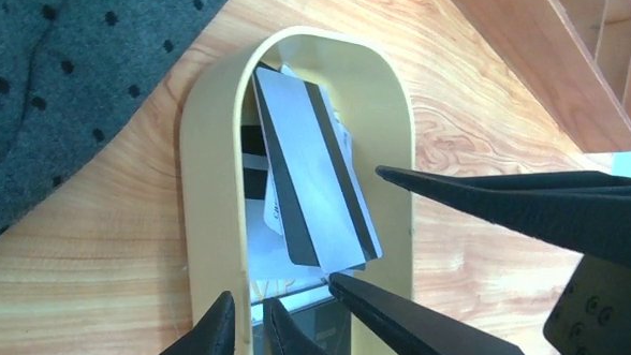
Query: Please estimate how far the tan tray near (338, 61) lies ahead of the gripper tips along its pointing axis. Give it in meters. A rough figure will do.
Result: 0.11
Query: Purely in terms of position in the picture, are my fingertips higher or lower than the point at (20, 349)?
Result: higher
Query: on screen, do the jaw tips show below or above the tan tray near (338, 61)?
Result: below
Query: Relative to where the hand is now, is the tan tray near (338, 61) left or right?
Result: right
